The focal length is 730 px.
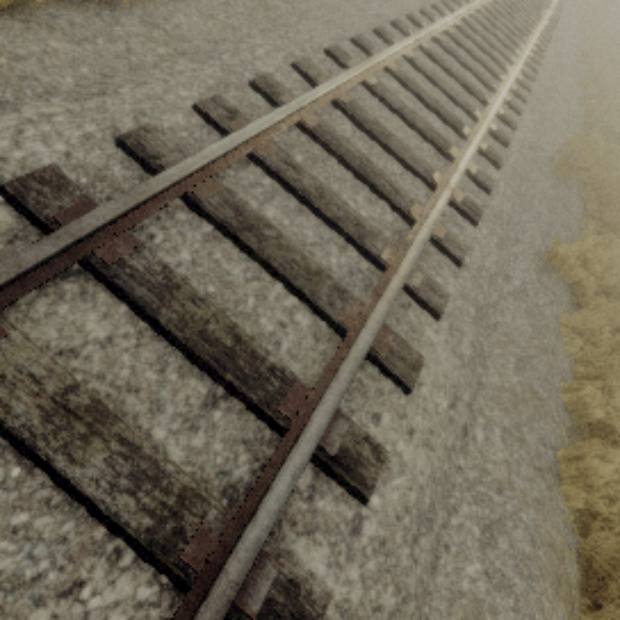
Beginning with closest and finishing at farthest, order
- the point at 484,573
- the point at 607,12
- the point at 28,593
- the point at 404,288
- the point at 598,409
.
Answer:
the point at 28,593 → the point at 484,573 → the point at 404,288 → the point at 598,409 → the point at 607,12

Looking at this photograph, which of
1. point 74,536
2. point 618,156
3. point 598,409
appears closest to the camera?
point 74,536

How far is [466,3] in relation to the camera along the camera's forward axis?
15169 millimetres

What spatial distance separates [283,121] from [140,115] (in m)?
1.39

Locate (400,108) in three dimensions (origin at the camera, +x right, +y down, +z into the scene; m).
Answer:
(1.04, -2.34, 8.05)

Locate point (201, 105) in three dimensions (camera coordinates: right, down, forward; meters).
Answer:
(-0.82, -1.58, 5.53)

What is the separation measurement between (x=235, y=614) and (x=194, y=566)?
0.81 feet

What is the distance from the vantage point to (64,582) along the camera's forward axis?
2971 millimetres

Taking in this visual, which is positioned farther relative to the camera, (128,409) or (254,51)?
(254,51)

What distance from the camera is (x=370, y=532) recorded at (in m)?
3.96

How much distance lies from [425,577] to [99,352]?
6.81ft

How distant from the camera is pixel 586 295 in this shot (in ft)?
27.4

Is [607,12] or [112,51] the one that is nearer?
[112,51]

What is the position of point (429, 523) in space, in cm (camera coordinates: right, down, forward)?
(70, 117, 436)

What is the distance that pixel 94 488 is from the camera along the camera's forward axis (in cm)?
319

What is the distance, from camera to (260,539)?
3253mm

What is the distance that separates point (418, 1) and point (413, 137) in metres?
6.03

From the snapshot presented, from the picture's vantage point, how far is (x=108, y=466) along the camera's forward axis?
328cm

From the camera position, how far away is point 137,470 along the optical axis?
334cm

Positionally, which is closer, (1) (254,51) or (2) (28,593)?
(2) (28,593)

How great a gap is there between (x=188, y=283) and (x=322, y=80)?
3.79m

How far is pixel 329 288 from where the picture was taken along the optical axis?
16.3 feet

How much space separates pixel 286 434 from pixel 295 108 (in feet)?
10.3
